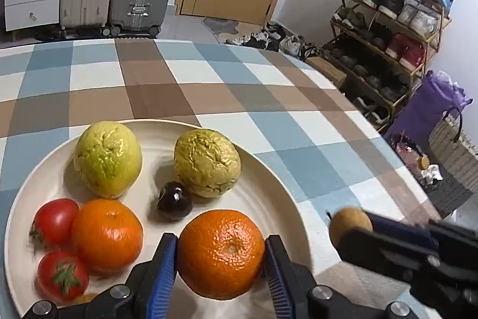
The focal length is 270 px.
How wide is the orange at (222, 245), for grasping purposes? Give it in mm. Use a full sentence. The physical width of the orange at (222, 245) comes out to 36 mm.
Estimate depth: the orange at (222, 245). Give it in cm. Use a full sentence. The orange at (222, 245) sits 10.3 cm from the camera.
